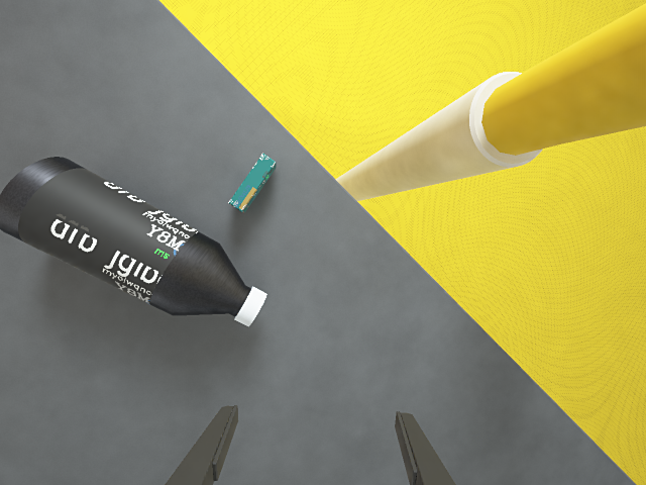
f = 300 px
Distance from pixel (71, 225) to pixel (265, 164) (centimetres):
13.8
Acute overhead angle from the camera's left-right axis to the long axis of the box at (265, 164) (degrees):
55
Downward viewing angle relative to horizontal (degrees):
80
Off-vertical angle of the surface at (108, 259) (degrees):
77
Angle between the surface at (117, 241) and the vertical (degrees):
80
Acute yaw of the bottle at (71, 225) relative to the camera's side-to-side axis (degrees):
31
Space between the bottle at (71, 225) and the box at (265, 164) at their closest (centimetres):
3.1
